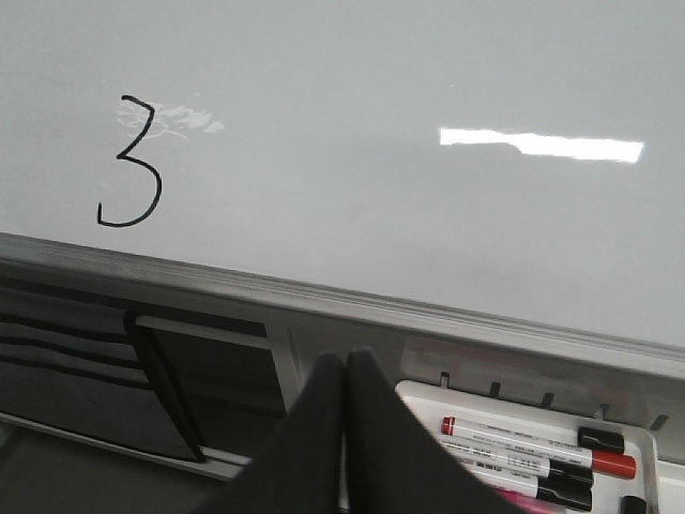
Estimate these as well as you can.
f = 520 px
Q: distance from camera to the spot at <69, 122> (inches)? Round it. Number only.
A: 14
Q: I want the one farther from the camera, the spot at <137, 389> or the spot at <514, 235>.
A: spot at <137, 389>
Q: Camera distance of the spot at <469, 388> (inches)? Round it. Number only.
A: 17
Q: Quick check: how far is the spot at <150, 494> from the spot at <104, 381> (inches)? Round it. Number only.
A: 25
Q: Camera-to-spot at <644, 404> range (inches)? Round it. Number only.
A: 15
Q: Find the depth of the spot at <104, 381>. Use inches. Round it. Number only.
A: 22
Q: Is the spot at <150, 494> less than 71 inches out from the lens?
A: yep
